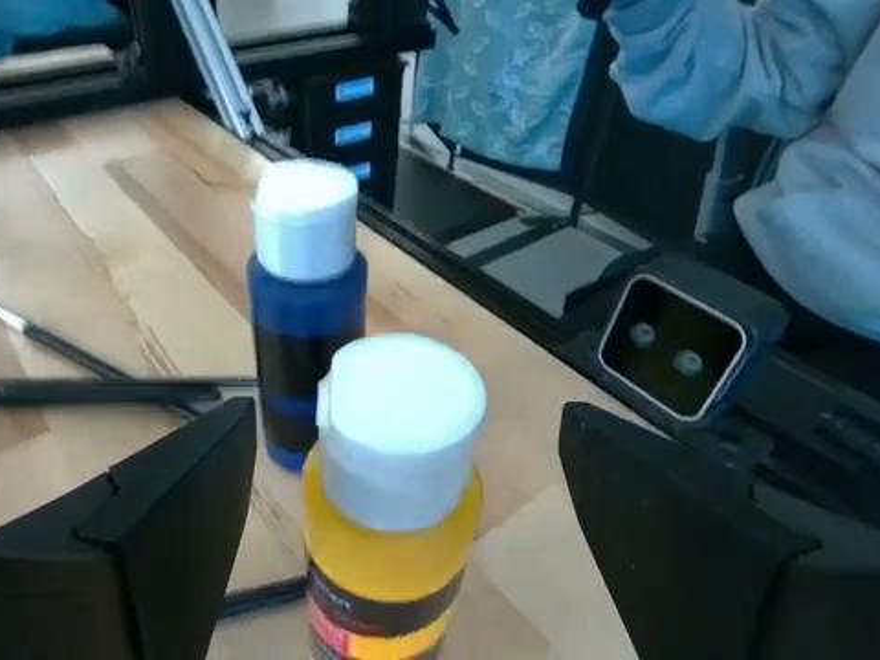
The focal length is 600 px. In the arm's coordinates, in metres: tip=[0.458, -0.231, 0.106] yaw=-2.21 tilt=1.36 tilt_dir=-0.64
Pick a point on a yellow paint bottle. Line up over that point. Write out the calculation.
Yellow paint bottle: pixel (389, 494)
Where the gripper would land: (414, 438)
Gap right in the image: about -0.006 m
Gap up in the image: about -0.018 m
Image right, in the arm's axes = (cos(yaw), sin(yaw)) = (cos(-2.21), sin(-2.21)) = (-0.597, -0.803)
Image up, in the arm's axes = (-sin(yaw), cos(yaw)) = (0.803, -0.597)
Move = gap right * image right + gap up * image up = -0.006 * (-0.597, -0.803) + (-0.018) * (0.803, -0.597) = (-0.011, 0.016) m
New position = tip + move = (0.458, -0.231) + (-0.011, 0.016) = (0.447, -0.215) m
Distance to move = sqrt((-0.011)^2 + 0.016^2) = 0.019 m
Already lined up (within 0.02 m)? 0.019 < 0.02, so yes
